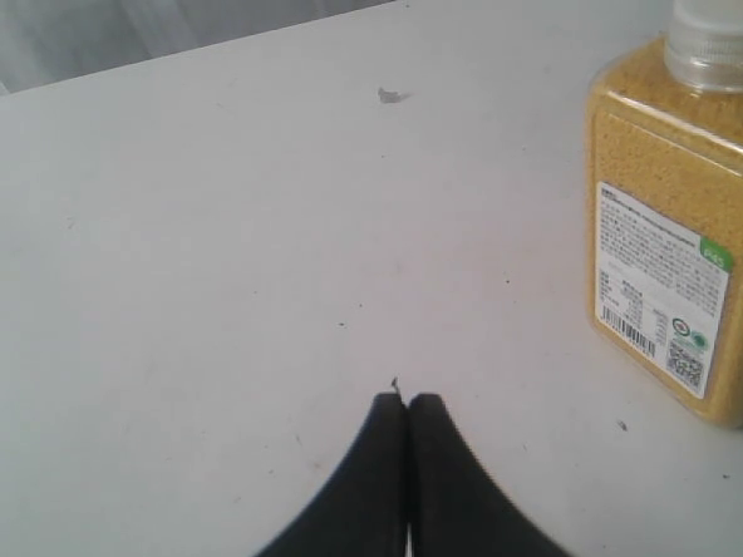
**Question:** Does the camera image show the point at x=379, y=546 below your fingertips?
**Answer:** yes

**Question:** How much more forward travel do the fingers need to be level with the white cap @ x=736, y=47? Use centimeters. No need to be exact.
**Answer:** 7

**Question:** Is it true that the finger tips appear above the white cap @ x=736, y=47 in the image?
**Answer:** no

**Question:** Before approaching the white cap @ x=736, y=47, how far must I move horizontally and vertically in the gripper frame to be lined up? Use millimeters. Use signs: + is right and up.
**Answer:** 85, 70

